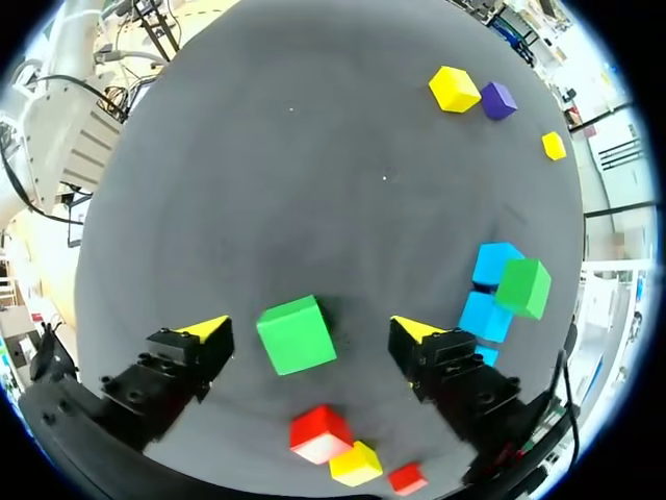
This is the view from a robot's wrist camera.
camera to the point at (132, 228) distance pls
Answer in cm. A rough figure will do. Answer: 12 centimetres.
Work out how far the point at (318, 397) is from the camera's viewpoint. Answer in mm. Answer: 121 millimetres.
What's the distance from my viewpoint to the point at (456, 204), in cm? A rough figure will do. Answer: 14 centimetres.
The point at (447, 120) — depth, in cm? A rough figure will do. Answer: 14 centimetres.
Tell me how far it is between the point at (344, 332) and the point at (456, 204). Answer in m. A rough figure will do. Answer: 0.12 metres.
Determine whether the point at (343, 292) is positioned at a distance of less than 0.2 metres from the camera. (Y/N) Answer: Y.
